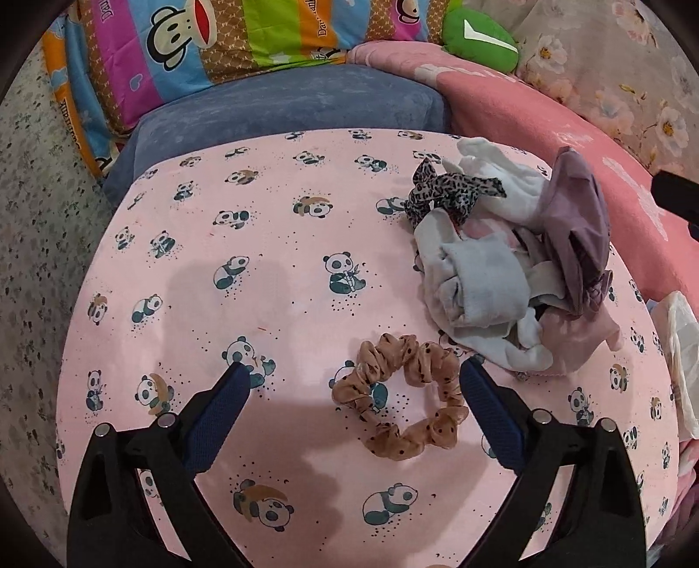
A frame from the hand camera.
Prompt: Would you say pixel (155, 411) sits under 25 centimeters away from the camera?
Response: yes

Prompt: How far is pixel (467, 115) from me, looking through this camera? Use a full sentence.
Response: Looking through the camera, pixel (467, 115) is about 50.1 centimeters away.

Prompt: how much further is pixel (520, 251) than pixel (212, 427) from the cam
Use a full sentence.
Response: Pixel (520, 251) is more remote from the camera than pixel (212, 427) by 10.1 centimeters.

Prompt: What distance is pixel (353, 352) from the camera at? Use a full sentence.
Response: The camera sees pixel (353, 352) at a depth of 15.9 centimeters.

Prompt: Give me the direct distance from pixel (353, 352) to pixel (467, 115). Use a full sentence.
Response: The actual distance between pixel (353, 352) and pixel (467, 115) is close to 62.1 centimeters.

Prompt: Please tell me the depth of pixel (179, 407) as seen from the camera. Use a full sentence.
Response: The depth of pixel (179, 407) is 13.0 centimeters.

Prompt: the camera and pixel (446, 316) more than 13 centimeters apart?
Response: yes

